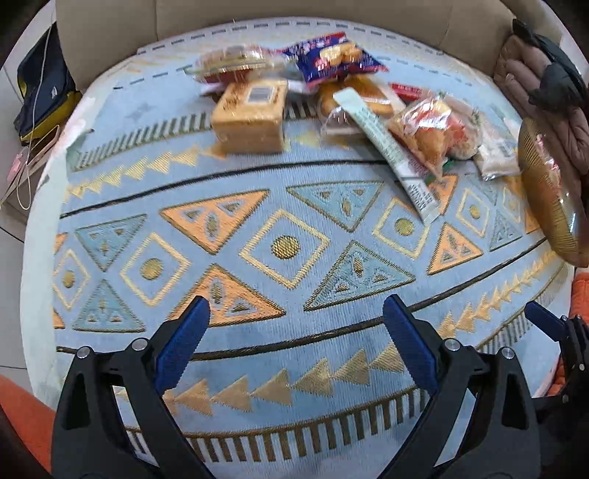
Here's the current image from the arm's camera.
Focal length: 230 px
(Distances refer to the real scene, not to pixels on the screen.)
A straight line from the point at 362,303 to the point at 152,94 would be 32 cm long.
The Euclidean distance from the point at 342,228 to the point at 199,414 measures 16 cm.
Measured from the camera, the point at 256,133 is 15 cm away.
From the viewpoint of this photo, the point at 342,228 is 16 cm away.
Out of the point at 392,150 and the point at 152,94, closest to the camera is the point at 392,150.
The point at 326,152 has a depth from the camera of 18 cm.
From where the picture was taken, the point at 199,414 is about 10 cm away.
Looking through the camera, the point at 362,303 is about 14 cm away.
